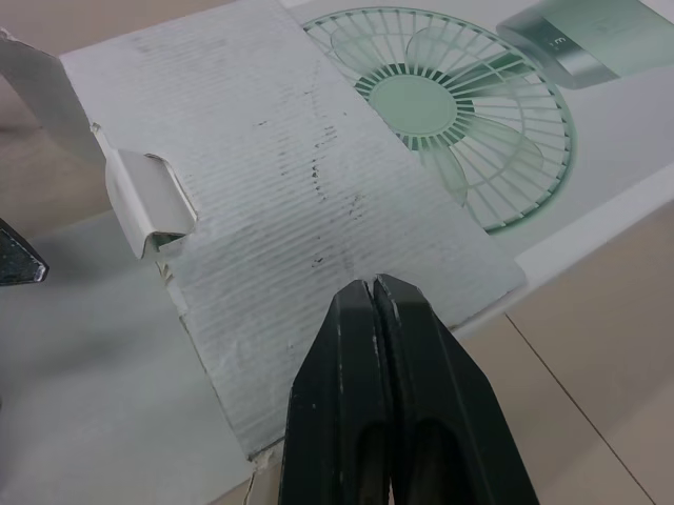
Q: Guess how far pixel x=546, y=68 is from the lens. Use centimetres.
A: 15.4 centimetres.
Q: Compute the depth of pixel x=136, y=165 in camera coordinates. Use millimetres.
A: 116 millimetres.
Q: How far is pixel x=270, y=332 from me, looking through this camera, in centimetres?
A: 9.9 centimetres.
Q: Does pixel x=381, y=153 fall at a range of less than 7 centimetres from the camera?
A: No.
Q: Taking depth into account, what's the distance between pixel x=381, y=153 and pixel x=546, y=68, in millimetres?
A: 80 millimetres.
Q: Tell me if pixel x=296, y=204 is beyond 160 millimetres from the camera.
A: No.
